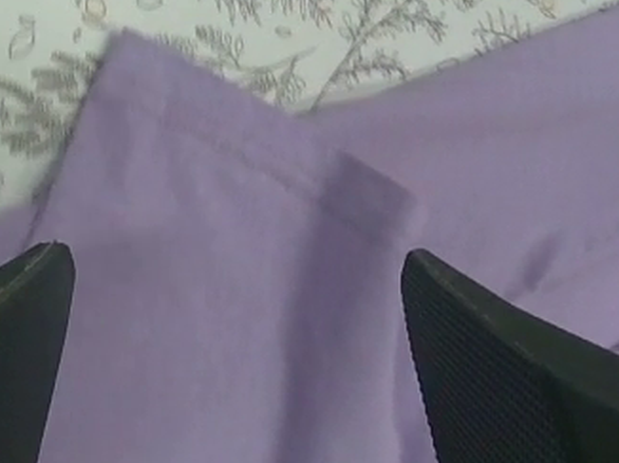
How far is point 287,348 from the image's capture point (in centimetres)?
24.6

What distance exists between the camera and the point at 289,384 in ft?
0.821

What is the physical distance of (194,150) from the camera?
213 millimetres

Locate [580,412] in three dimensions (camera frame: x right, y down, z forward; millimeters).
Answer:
(26, 17, 76)

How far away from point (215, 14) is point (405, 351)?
0.138m

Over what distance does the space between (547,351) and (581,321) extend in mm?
268

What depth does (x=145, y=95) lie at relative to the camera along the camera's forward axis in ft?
0.662

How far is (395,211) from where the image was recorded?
0.253 m

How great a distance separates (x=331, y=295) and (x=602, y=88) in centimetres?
16.2

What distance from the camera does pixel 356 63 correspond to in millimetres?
254

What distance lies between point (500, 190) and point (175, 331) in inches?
5.70

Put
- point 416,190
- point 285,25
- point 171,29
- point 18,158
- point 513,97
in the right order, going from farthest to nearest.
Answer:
point 513,97, point 416,190, point 285,25, point 171,29, point 18,158

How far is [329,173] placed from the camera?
9.41 inches

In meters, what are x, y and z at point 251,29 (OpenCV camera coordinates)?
(-0.018, -0.063, 0.228)

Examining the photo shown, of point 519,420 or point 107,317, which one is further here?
point 107,317

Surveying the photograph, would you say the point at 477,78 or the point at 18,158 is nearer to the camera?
the point at 18,158

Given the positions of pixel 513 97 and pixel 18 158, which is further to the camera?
pixel 513 97

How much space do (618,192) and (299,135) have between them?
17.9 cm

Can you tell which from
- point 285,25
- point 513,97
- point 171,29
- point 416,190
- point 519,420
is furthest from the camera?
point 513,97

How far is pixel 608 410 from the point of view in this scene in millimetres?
74

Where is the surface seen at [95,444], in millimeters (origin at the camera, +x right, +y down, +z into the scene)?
(-62, 61, 214)

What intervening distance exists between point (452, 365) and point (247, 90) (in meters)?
0.136

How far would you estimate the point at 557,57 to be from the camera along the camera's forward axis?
0.306 metres
